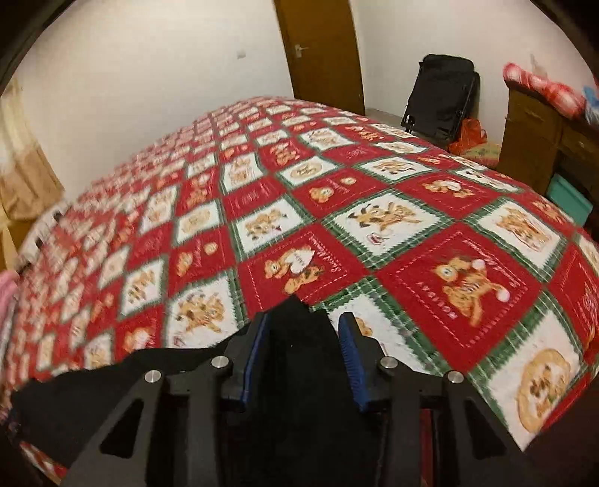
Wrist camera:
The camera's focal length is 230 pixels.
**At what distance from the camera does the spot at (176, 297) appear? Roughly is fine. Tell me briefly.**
I'd estimate 24 centimeters.

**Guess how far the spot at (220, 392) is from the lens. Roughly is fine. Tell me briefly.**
6 centimeters from the camera.

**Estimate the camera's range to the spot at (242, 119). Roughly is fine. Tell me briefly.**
75 centimeters.

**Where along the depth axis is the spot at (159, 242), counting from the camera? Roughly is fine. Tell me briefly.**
It's roughly 34 centimeters from the lens.

